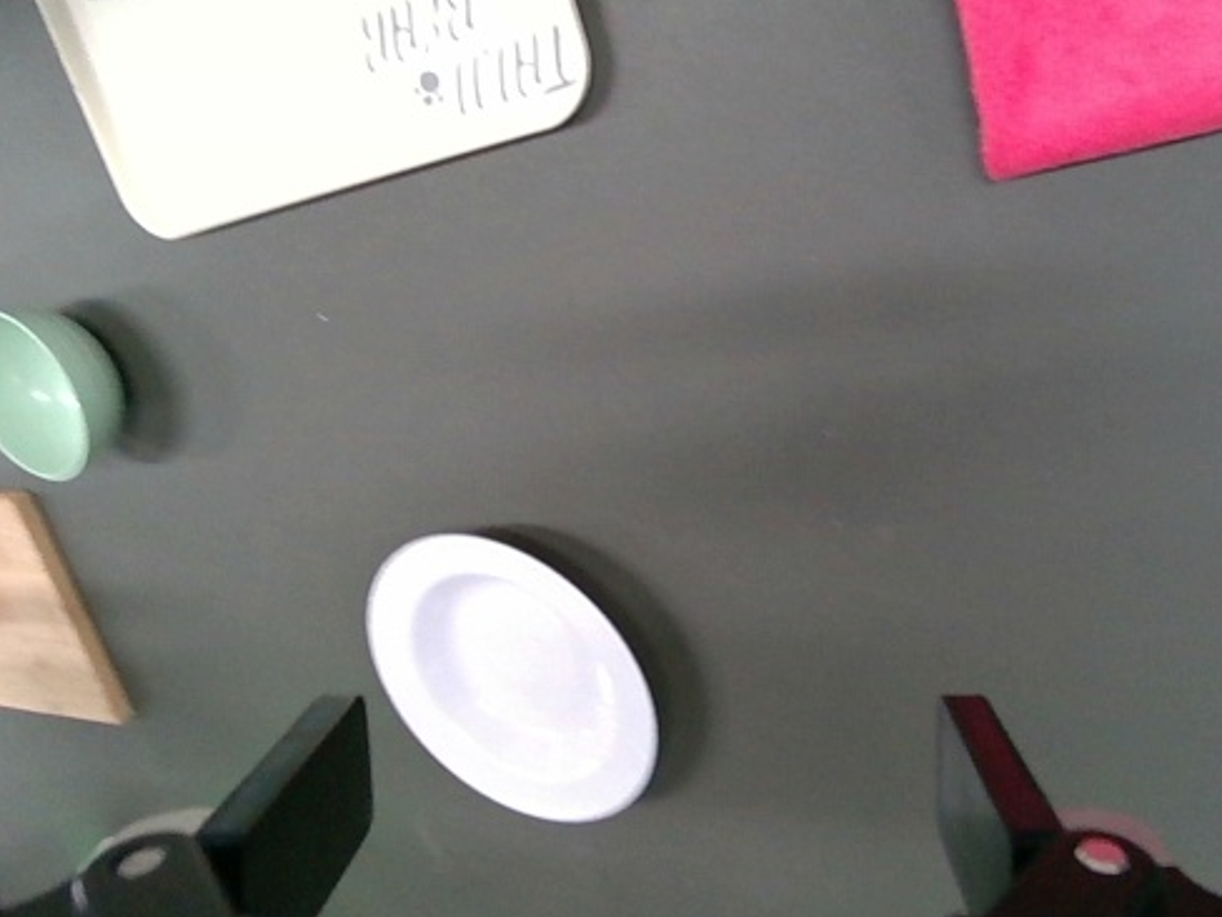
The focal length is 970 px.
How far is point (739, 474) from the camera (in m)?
0.541
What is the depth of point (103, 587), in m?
0.864
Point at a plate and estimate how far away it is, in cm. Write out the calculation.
Position in the image: (504, 670)
Edge pixels: (391, 557), (632, 798)
Span in the image = √((632 - 391)² + (798 - 557)²) = 341 px
True span ≈ 22.0 cm
Distance from the camera = focal length · true span / span in the image = 970 · 22.0 / 341 = 62.6 cm
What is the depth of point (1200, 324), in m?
0.416
